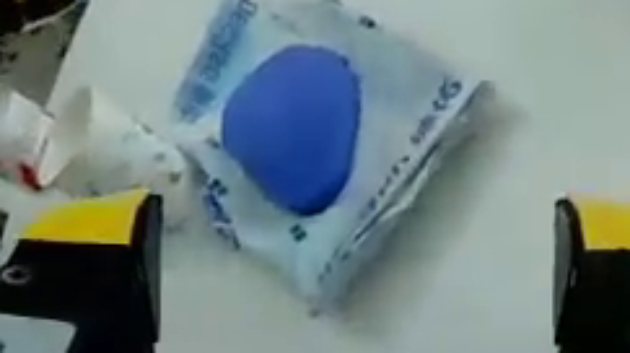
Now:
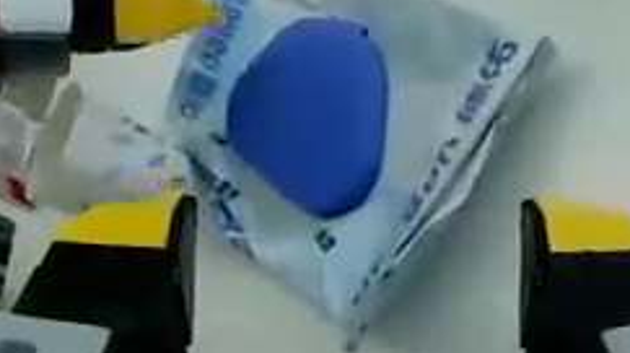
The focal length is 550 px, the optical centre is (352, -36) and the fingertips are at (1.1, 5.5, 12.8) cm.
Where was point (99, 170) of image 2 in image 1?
[110, 162]
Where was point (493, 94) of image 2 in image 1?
[439, 123]
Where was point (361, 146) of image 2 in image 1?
[333, 157]
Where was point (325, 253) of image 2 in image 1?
[297, 243]
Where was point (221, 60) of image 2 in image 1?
[220, 73]
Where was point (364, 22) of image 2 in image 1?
[345, 53]
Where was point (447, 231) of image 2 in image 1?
[393, 232]
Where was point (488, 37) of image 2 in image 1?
[441, 76]
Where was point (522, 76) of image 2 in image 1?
[463, 110]
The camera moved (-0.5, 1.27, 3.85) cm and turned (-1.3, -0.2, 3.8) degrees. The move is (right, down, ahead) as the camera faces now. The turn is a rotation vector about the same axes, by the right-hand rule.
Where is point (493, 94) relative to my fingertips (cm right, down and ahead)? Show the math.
In image 1: (439, 123)
Lens distortion: small
Without the rotation = (439, 123) rotated by (1.3, 0.2, -3.8) degrees = (450, 104)
Disparity in x = 450 − 493 = -43 px
Pixels from centre = 450 − 352 = 98 px
Depth = (focal length × move right − pixels from centre × move ahead) / disparity = (550 × (-0.5) − 98 × 3.85) / (-43) = (-275 − 377.3) / (-43) = -652.3 / (-43) = 15.2 cm
Right of the camera ≈ 4.1 cm
Down from the camera ≈ 3.8 cm
Offset = (right, down, depth) − fingertips = (4.1, 3.8, 15.2) − (1.1, 5.5, 12.8) = (3.0, -1.7, 2.4) cm
Is that point where the fingertips would close? no
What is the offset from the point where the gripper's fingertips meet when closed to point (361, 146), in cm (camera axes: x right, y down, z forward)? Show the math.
In image 1: (333, 157)
Lens distortion: too large to triangulate
Depth ≈ 18.5 cm
Right of the camera ≈ 0.3 cm
Down from the camera ≈ 6.4 cm
Offset = (right, down, depth) − fingertips = (0.3, 6.4, 18.5) − (1.1, 5.5, 12.8) = (-0.8, 0.9, 5.7) cm
Is that point where the fingertips would close? no
